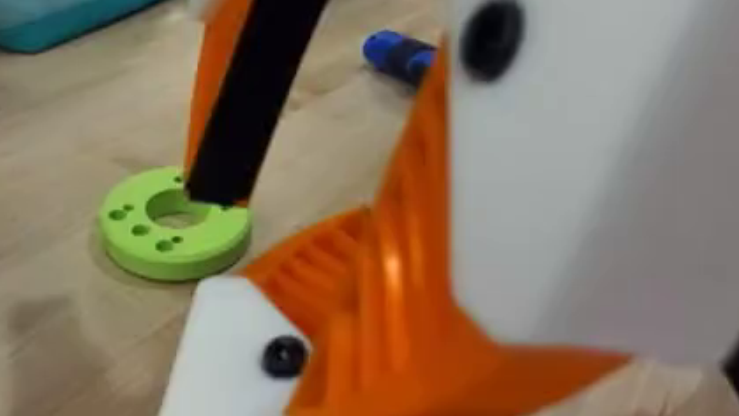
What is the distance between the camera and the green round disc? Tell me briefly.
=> Close to 37.3 centimeters.
